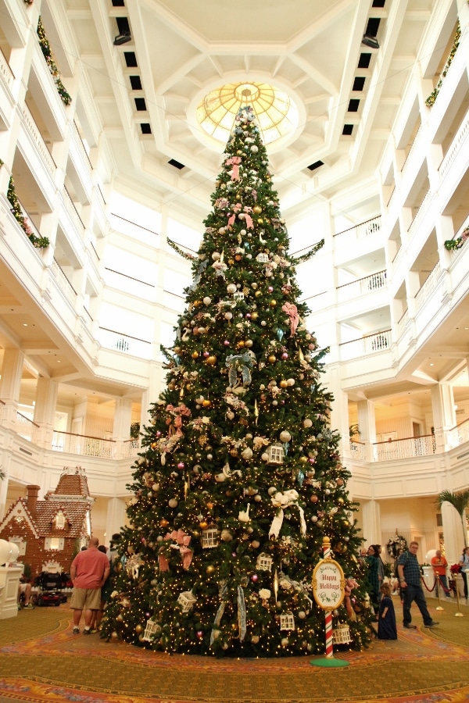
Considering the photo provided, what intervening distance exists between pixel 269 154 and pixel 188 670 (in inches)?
794

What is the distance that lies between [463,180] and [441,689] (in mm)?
11894

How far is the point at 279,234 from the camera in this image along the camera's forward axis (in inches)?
327

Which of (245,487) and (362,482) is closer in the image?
(245,487)

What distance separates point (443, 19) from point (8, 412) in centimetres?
1613

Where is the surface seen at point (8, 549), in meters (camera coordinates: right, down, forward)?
(-3.89, 3.41, 9.25)

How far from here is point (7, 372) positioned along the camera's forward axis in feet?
53.4

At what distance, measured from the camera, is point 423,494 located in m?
18.8

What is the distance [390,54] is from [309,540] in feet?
48.4

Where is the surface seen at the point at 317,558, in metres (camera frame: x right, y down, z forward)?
(0.97, 2.42, 6.29)

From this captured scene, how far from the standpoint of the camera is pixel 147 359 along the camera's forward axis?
69.6ft

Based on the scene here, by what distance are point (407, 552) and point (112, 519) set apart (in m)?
14.5

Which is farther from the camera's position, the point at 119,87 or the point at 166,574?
the point at 119,87

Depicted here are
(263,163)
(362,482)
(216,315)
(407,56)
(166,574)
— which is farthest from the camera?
(362,482)

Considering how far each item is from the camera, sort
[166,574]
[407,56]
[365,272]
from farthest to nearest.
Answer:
1. [365,272]
2. [407,56]
3. [166,574]

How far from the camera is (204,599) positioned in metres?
5.86

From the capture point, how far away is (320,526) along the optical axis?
6.49 meters

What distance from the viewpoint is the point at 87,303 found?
19.6 m

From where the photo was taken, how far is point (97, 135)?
19.2 metres

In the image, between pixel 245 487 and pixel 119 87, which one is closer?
pixel 245 487

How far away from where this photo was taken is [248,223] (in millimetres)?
8055

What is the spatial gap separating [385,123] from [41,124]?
462 inches

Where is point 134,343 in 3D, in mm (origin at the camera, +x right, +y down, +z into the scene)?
(-3945, -322, 21125)
